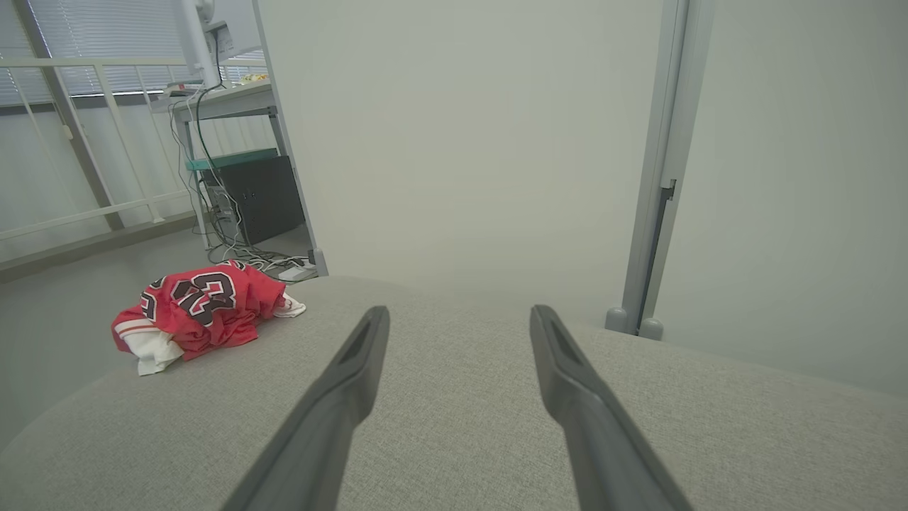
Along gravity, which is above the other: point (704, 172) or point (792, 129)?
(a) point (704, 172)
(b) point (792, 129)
(b)
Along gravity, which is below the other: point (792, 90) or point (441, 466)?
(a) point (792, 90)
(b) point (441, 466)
(b)
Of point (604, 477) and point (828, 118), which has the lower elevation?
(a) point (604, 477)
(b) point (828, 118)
(a)
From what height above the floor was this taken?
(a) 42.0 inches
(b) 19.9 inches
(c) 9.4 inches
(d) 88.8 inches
(c)
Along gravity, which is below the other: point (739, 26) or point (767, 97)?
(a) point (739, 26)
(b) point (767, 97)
(b)
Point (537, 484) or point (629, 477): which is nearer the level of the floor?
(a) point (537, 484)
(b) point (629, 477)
(a)
